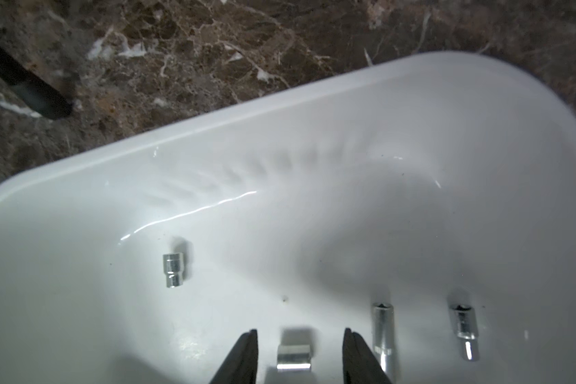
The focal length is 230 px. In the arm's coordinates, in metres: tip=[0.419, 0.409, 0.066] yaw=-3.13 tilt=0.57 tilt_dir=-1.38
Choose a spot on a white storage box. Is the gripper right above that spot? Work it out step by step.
White storage box: at (291, 141)
Going straight down, the gripper lands at: (306, 308)
Error right in the picture ~ -0.005 m
Error up in the picture ~ 0.082 m
Picture right, in the arm's axes = (cos(yaw), sin(yaw)) = (cos(-3.13), sin(-3.13)) = (-1.000, -0.012)
Picture up, in the arm's axes = (-sin(yaw), cos(yaw)) = (0.012, -1.000)
Move = error right * picture right + error up * picture up = -0.005 * (-1.000, -0.012) + 0.082 * (0.012, -1.000) = (0.006, -0.082) m
New position = tip + move = (0.419, 0.409) + (0.006, -0.082) = (0.425, 0.327) m
Distance to move = sqrt(0.006**2 + (-0.082)**2) = 0.082 m
Lined up (within 0.02 m)? 0.082 >= 0.02, so no
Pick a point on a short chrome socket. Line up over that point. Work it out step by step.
Short chrome socket: at (294, 357)
Going straight down, the gripper lands at: (306, 308)
Error right in the picture ~ -0.007 m
Error up in the picture ~ -0.027 m
Picture right, in the arm's axes = (cos(yaw), sin(yaw)) = (cos(-3.13), sin(-3.13)) = (-1.000, -0.012)
Picture up, in the arm's axes = (-sin(yaw), cos(yaw)) = (0.012, -1.000)
Move = error right * picture right + error up * picture up = -0.007 * (-1.000, -0.012) + (-0.027) * (0.012, -1.000) = (0.007, 0.027) m
New position = tip + move = (0.419, 0.409) + (0.007, 0.027) = (0.426, 0.436) m
Distance to move = sqrt(0.007**2 + 0.027**2) = 0.028 m
Lined up before moving (within 0.02 m)? 0.028 >= 0.02, so no
